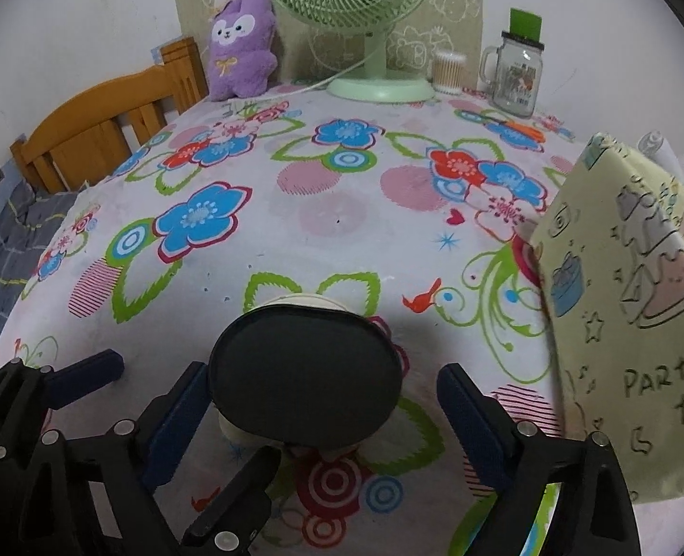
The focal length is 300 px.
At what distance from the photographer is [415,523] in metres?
0.086

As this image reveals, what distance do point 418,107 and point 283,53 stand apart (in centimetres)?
31.2

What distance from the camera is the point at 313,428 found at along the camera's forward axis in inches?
3.62

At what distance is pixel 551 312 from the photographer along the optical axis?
0.445ft

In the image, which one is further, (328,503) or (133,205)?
(133,205)

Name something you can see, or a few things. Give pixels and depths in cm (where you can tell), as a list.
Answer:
- black oval lid (303, 378): 10.2 cm
- wooden headboard (92, 133): 52.1 cm
- glass mug jar (516, 76)
- white round container (236, 434)
- flowered tablecloth (337, 224): 19.5 cm
- green fan (375, 82): 37.2 cm

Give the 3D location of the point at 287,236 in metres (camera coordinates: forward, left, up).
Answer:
(0.190, 0.036, 0.028)

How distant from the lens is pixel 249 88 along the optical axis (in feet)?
1.344

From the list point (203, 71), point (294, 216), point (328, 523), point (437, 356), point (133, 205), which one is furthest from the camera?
point (203, 71)

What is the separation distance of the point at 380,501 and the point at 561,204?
0.563 ft

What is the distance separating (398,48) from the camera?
0.422 m

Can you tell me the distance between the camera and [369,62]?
14.46 inches

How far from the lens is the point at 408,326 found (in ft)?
0.477

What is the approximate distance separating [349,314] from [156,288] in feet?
0.444

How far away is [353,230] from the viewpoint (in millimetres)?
191

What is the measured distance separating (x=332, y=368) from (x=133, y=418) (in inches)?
4.44

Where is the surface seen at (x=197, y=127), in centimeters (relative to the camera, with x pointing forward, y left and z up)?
(35.1, 20.7, 22.1)

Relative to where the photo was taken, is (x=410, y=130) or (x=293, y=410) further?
(x=410, y=130)
